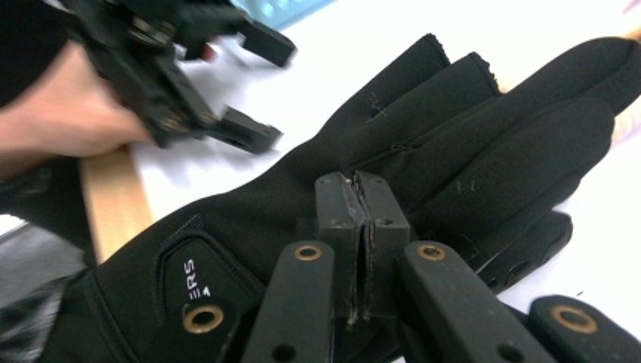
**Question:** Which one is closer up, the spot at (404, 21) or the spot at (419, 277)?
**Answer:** The spot at (419, 277).

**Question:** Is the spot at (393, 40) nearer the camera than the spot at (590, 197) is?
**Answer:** Nope.

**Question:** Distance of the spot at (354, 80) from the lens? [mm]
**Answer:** Around 253 millimetres.

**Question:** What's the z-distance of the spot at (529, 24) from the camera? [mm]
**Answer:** Around 245 millimetres.

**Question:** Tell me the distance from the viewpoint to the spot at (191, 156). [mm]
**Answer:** Around 244 millimetres.

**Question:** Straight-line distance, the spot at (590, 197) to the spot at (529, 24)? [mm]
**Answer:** Around 146 millimetres.

